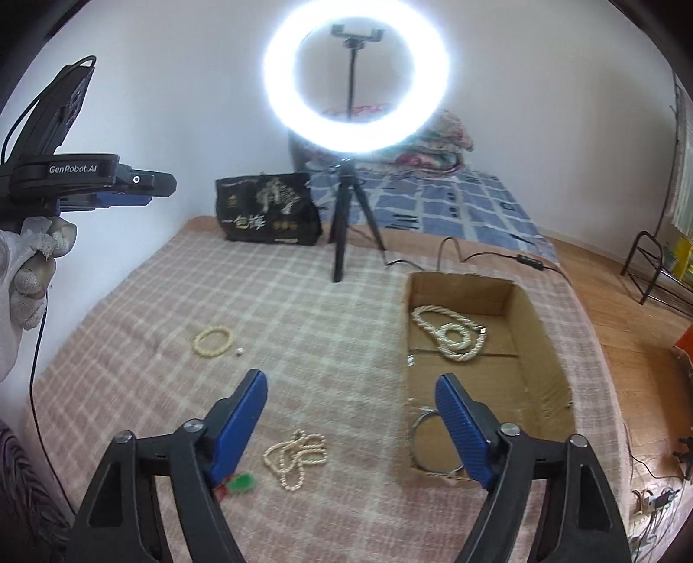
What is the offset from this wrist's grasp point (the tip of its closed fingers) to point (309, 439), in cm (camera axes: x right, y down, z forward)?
(-4.0, 10.1, 10.9)

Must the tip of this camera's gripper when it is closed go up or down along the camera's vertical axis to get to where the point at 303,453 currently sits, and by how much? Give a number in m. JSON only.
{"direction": "down", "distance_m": 0.109}

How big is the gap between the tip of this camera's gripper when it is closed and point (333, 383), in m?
0.172

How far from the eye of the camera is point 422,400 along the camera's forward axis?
265mm

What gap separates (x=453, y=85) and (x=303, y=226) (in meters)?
1.350

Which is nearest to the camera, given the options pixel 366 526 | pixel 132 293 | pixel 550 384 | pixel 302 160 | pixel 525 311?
pixel 366 526

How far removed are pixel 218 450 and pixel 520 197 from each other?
5.917ft

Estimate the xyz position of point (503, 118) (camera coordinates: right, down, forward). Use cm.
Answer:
(88.0, -103.4, 105.6)

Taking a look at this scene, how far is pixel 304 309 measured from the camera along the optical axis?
386 millimetres

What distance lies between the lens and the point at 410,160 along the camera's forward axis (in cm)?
99.4

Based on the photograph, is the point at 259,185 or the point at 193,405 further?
the point at 259,185

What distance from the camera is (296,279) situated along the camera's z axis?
0.443 m

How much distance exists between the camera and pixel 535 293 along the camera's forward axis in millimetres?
404

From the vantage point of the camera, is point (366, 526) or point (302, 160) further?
point (302, 160)

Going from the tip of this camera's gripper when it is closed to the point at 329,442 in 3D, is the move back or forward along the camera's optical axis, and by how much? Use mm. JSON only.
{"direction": "forward", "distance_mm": 107}

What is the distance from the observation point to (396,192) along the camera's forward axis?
2.828 ft

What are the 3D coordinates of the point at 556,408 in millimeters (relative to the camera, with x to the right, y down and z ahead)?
(218, 112, 199)

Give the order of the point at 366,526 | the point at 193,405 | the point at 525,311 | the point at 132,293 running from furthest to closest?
1. the point at 132,293
2. the point at 525,311
3. the point at 193,405
4. the point at 366,526

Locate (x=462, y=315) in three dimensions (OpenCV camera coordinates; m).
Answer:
(0.165, 0.021, 0.362)

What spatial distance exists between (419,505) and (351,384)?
0.152 metres

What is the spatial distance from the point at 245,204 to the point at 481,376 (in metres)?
0.533

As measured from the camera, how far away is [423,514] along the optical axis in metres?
0.175

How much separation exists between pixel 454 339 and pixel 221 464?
1.031ft

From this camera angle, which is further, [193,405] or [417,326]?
[417,326]

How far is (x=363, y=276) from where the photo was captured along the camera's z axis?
1.472 feet

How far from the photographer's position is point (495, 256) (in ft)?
1.639

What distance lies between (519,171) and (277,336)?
1.636m
